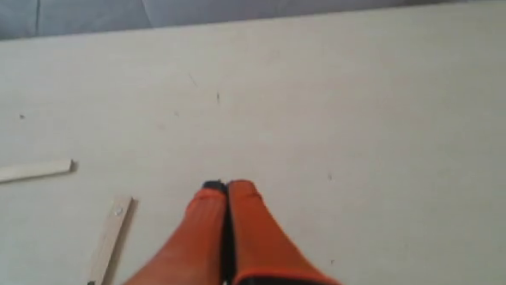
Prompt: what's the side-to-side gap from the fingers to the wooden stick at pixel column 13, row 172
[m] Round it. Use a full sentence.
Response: The horizontal offset in the image from the tool tip to the wooden stick at pixel column 13, row 172 is 0.24 m to the left.

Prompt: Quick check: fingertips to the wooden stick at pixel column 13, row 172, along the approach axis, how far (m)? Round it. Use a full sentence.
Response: The wooden stick at pixel column 13, row 172 lies ahead of the gripper tips, along the gripper axis, by 0.33 m.

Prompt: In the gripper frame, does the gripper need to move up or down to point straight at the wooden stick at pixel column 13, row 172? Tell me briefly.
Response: It's down in the gripper's frame.

